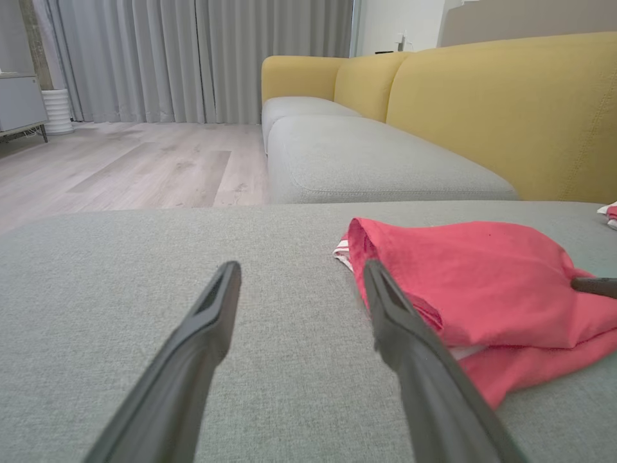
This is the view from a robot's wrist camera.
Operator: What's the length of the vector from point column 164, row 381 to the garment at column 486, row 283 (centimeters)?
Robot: 24.5 cm.
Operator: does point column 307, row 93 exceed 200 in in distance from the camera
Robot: Nope.
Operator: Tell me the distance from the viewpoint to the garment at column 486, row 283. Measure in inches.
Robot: 9.5 in.
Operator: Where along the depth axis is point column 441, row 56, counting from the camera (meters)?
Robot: 1.203 m.
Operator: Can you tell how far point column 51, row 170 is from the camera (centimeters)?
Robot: 177.2 cm.
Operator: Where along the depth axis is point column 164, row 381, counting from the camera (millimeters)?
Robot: 60 mm.
